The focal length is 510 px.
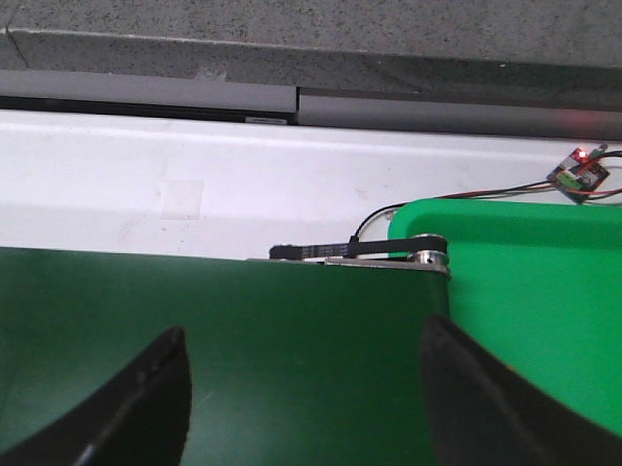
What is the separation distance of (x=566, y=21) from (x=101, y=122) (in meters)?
0.40

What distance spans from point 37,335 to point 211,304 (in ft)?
0.32

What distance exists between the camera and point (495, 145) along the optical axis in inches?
18.19

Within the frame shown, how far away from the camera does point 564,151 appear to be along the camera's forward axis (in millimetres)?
461

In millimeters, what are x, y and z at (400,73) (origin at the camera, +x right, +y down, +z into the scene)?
(69, -123, 397)

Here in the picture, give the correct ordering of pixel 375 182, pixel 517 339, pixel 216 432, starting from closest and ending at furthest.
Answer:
pixel 216 432 < pixel 517 339 < pixel 375 182

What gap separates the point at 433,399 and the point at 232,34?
1.137 feet

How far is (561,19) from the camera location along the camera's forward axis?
40.8 centimetres

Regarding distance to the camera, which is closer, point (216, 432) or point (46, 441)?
point (46, 441)

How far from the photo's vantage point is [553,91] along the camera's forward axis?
0.40 metres

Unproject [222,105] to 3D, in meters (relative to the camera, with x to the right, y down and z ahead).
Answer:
(-0.080, -0.116, 0.463)

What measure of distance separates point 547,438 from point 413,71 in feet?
1.19

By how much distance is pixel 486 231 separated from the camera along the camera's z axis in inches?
15.67

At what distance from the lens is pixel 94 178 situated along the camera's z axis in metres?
0.43

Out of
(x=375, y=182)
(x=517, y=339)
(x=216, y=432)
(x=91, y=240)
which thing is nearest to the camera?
(x=216, y=432)

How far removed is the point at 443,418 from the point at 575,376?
0.31m

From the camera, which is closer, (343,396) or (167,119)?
(343,396)

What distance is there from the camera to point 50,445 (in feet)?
0.23

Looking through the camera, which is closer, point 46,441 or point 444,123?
point 46,441

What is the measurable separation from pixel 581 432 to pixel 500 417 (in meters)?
0.01

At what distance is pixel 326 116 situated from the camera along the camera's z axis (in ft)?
1.54

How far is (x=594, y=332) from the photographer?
37.6 centimetres

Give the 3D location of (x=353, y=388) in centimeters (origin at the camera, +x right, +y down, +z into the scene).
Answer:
(2.3, 8.5, 28.5)
